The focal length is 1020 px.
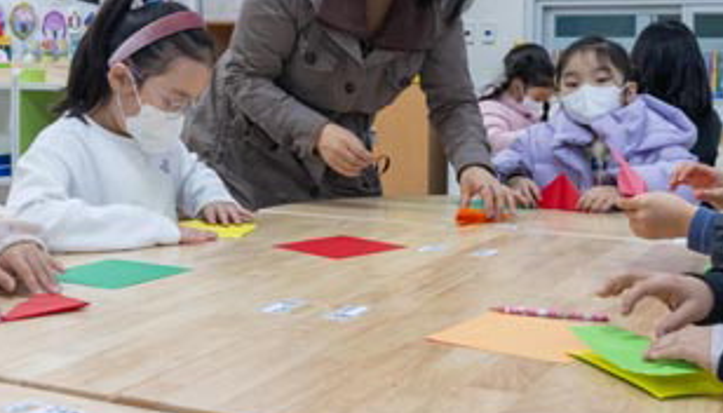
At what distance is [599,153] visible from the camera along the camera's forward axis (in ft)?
8.60

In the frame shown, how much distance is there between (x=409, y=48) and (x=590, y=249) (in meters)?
0.64

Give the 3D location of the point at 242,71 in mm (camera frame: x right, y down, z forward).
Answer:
(-244, -279, 2094)

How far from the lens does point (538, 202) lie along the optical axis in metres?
2.41

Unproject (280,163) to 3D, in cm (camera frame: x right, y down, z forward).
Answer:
(-18, -10, 227)

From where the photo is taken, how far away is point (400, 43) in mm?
2101

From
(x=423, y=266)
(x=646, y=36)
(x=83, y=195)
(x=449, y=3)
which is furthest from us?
(x=646, y=36)

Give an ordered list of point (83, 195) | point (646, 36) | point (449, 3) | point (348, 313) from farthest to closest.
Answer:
point (646, 36)
point (449, 3)
point (83, 195)
point (348, 313)

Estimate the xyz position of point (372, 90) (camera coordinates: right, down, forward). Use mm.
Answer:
(22, -246, 2151)

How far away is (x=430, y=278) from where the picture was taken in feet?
4.63

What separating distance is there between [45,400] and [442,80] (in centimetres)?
159

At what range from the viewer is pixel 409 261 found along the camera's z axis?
1.54 meters

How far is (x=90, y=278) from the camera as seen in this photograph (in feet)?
4.40

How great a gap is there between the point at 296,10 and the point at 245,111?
0.23m

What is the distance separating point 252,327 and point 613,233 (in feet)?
3.41

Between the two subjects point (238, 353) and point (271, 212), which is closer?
point (238, 353)

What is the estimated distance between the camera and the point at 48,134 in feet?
5.88

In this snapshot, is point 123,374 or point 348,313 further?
point 348,313

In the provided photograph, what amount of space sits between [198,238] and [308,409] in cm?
89

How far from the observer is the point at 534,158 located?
2.70m

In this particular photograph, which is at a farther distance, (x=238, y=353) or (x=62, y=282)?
(x=62, y=282)

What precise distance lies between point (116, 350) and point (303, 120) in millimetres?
1058

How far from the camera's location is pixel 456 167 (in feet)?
7.44
